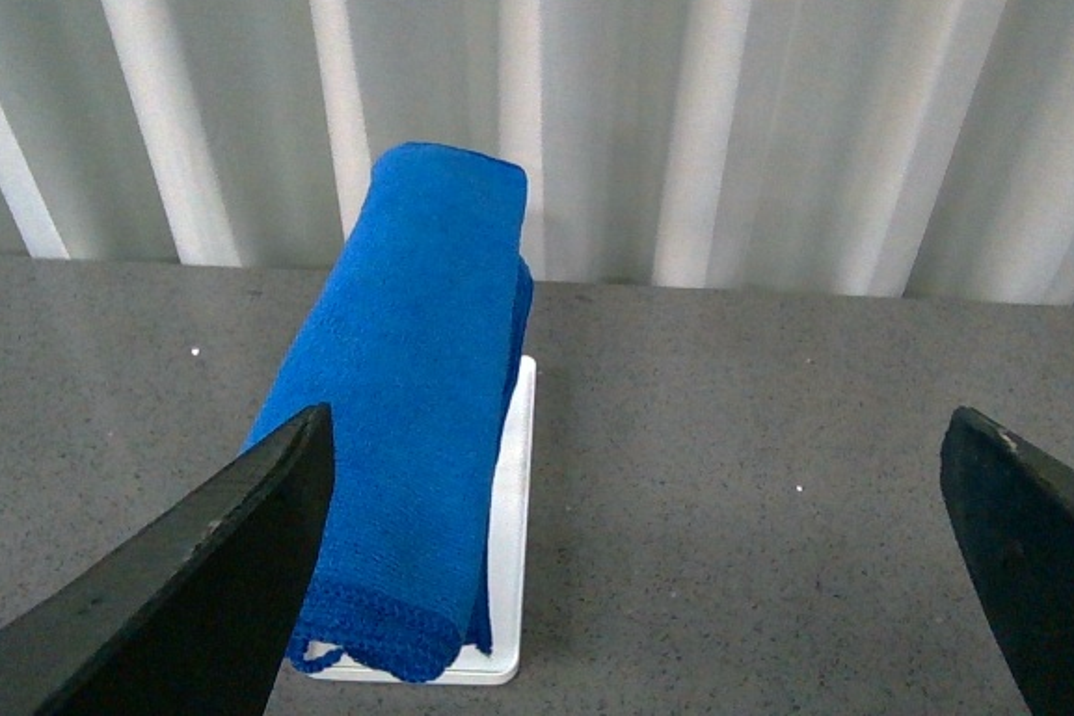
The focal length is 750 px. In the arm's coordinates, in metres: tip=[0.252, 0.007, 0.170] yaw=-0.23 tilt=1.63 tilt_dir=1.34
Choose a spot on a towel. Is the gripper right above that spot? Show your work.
Towel: at (408, 343)
Spot straight below the gripper: below the image
Gap right in the image ~ -0.073 m
Gap up in the image ~ 0.201 m
Image right, in the arm's axes = (cos(yaw), sin(yaw)) = (cos(-0.23), sin(-0.23)) = (0.974, -0.228)
Image up, in the arm's axes = (-sin(yaw), cos(yaw)) = (0.228, 0.974)
Move = gap right * image right + gap up * image up = -0.073 * (0.974, -0.228) + 0.201 * (0.228, 0.974) = (-0.025, 0.212) m
Goal = tip + move = (0.252, 0.007) + (-0.025, 0.212) = (0.227, 0.219) m
Length of the move = sqrt((-0.025)**2 + 0.212**2) = 0.213 m
Lined up (within 0.02 m)? 0.213 >= 0.02, so no
